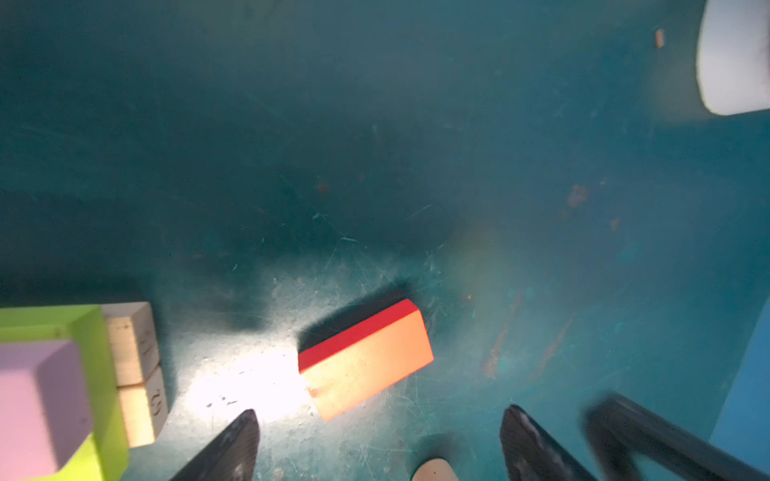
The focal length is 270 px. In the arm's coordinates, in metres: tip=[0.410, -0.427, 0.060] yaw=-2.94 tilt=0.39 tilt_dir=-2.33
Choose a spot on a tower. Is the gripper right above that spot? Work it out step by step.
Tower: at (62, 396)
Going straight down, the gripper lands at: (356, 362)
Error right in the image ~ -0.087 m
Error up in the image ~ 0.020 m (measured in the arm's xy plane; from this camera angle, the point appears below the landing spot)
Image right, in the arm's axes = (cos(yaw), sin(yaw)) = (cos(-2.94), sin(-2.94)) = (-0.980, -0.200)
Image up, in the arm's axes = (-sin(yaw), cos(yaw)) = (0.200, -0.980)
Move = error right * image right + error up * image up = -0.087 * (-0.980, -0.200) + 0.020 * (0.200, -0.980) = (0.089, -0.002) m
Goal = tip + move = (0.410, -0.427) + (0.089, -0.002) = (0.499, -0.429) m
Length of the move = sqrt(0.089**2 + (-0.002)**2) = 0.089 m
Lined up (within 0.02 m)? 0.089 >= 0.02, so no
